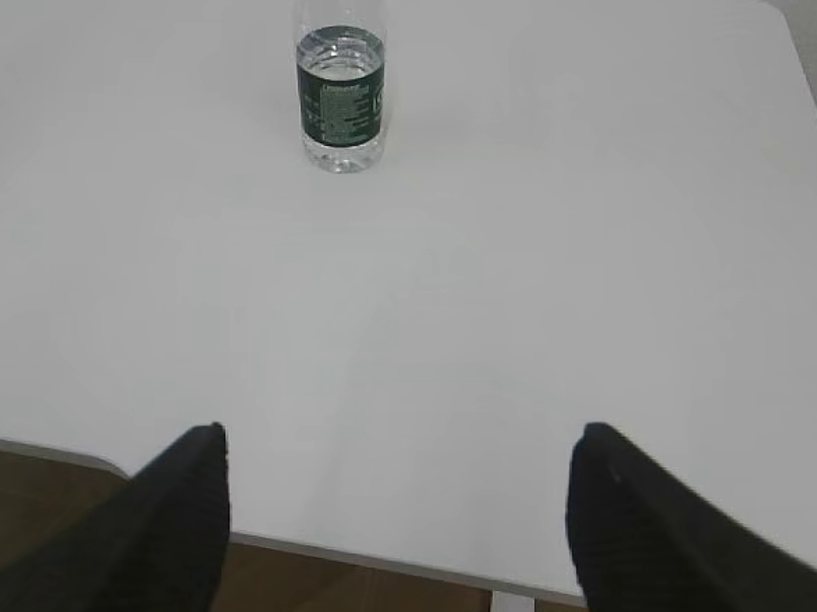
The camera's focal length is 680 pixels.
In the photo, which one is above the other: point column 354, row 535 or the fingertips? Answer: The fingertips appear above point column 354, row 535 in the photo.
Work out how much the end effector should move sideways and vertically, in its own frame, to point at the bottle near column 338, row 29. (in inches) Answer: The sideways and vertical offset from the gripper's axis to the bottle near column 338, row 29 is 1.1 in to the left and 2.1 in up.
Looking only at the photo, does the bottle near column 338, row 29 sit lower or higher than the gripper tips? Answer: The bottle near column 338, row 29 is higher in the photo.
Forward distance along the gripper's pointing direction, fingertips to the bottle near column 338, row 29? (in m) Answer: In the gripper's forward direction, the gap from the tips to the bottle near column 338, row 29 measures 0.346 m.
